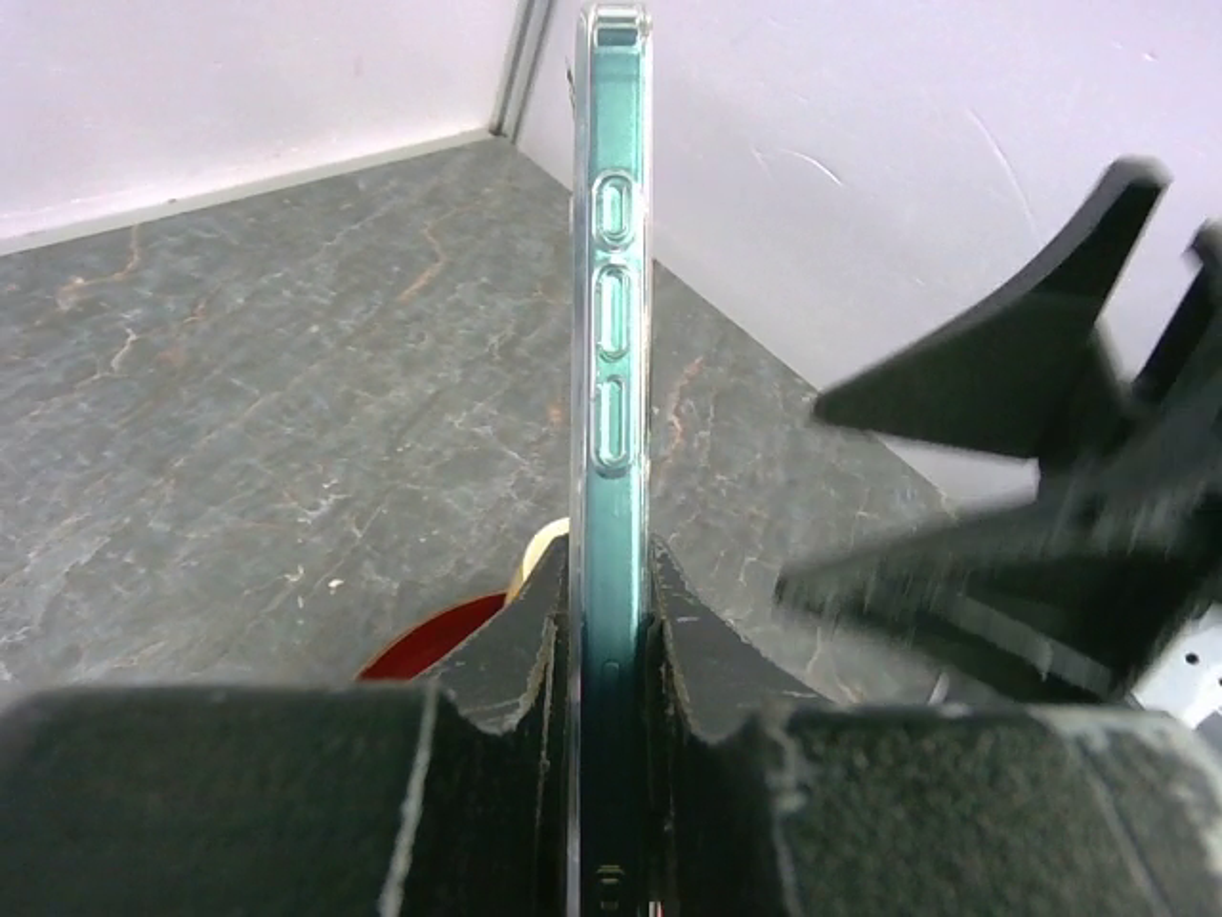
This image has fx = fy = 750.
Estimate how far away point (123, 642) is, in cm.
40.2
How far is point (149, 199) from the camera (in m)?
0.609
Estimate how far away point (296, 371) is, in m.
0.554
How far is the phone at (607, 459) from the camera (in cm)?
9.9
